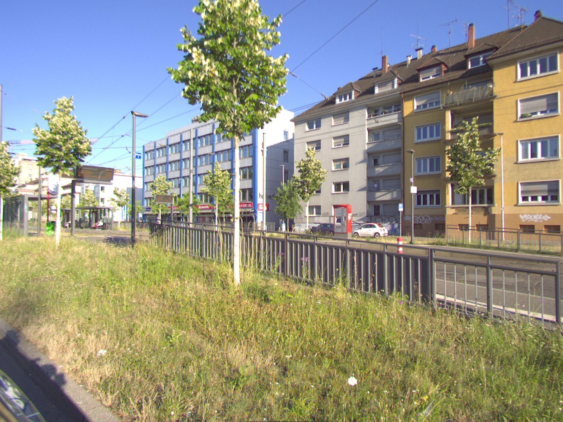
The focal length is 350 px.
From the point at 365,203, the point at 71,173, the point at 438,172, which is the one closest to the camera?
the point at 71,173

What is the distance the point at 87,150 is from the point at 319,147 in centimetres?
3472

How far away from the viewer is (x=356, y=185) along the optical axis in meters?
41.2

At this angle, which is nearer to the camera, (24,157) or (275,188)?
(24,157)

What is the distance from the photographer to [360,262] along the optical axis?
582 centimetres

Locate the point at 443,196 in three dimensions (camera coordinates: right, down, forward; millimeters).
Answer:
(16042, -1372, 34597)

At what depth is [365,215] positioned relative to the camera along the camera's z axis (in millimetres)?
40390

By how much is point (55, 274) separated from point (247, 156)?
46799mm

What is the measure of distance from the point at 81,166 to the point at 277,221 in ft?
142

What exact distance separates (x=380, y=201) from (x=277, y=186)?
20.8 m

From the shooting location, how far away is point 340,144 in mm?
43088

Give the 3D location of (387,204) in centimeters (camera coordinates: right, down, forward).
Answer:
(1204, -70, 3971)

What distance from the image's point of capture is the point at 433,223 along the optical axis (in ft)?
115

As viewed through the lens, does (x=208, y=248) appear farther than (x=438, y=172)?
No

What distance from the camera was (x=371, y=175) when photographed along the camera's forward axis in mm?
40039

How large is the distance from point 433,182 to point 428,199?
5.73ft

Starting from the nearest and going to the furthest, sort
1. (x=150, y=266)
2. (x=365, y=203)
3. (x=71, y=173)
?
(x=150, y=266) < (x=71, y=173) < (x=365, y=203)

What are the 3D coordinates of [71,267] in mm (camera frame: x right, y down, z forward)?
(-5597, 1462, 9383)

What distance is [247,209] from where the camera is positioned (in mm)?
53641

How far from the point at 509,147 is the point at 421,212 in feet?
32.8

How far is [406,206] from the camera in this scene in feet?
122

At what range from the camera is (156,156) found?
74191 mm

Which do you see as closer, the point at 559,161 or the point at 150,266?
the point at 150,266
